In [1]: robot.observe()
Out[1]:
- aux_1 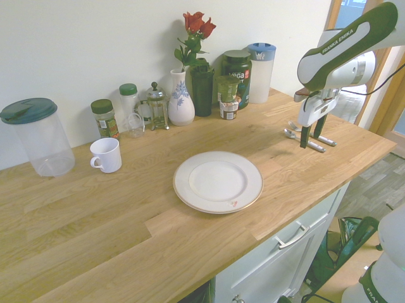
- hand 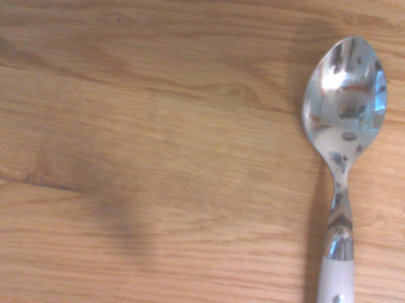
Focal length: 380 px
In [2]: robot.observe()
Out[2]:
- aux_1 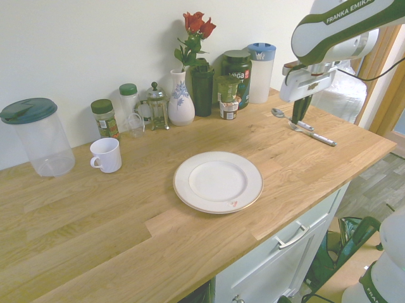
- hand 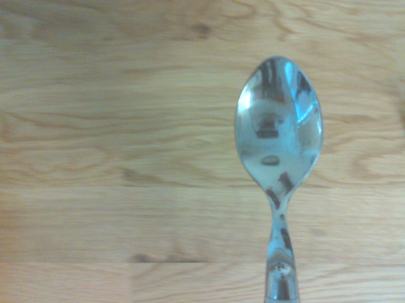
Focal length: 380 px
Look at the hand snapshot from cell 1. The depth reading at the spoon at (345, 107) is 0.160 metres.
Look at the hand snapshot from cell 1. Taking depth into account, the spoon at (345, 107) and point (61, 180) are 0.128 metres apart.
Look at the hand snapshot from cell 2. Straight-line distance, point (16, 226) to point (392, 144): 0.258 metres.
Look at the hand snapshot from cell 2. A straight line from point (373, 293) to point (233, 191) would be 0.112 metres long.
